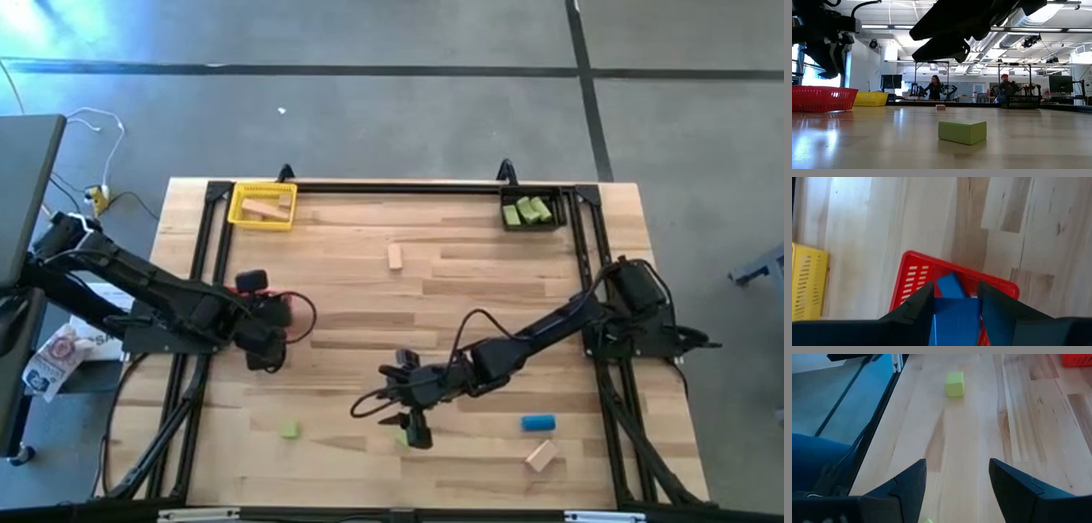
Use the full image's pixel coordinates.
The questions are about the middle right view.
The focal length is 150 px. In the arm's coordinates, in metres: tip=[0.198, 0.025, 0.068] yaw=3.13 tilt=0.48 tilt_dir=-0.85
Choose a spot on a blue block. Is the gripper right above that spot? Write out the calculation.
Blue block: pixel (956, 318)
Spot straight below the gripper: (957, 289)
Error right in the image ≈ 0.004 m
Error up in the image ≈ -0.014 m
Image right, in the arm's axes = (cos(yaw), sin(yaw)) = (cos(3.13), sin(3.13)) = (-1.000, 0.012)
Image up, in the arm's axes = (-sin(yaw), cos(yaw)) = (-0.012, -1.000)
Move = error right × image right + error up × image up = 0.004 × (-1.000, 0.012) + (-0.014) × (-0.012, -1.000) = (-0.004, 0.014) m
New position = tip + move = (0.198, 0.025) + (-0.004, 0.014) = (0.194, 0.039) m
Length of the move = √((-0.004)² + 0.014²) = 0.015 m
Lined up (within 0.02 m)? 0.015 < 0.02, so yes
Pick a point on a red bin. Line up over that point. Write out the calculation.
Red bin: pixel (914, 273)
Spot straight below the gripper: (957, 289)
Error right in the image ≈ -0.060 m
Error up in the image ≈ 0.008 m
Image right, in the arm's axes = (cos(yaw), sin(yaw)) = (cos(3.13), sin(3.13)) = (-1.000, 0.012)
Image up, in the arm's axes = (-sin(yaw), cos(yaw)) = (-0.012, -1.000)
Move = error right × image right + error up × image up = -0.060 × (-1.000, 0.012) + 0.008 × (-0.012, -1.000) = (0.060, -0.009) m
New position = tip + move = (0.198, 0.025) + (0.060, -0.009) = (0.258, 0.016) m
Length of the move = √(0.060² + (-0.009)²) = 0.061 m
Already lined up (within 0.02 m)? 0.061 ≥ 0.02, so no
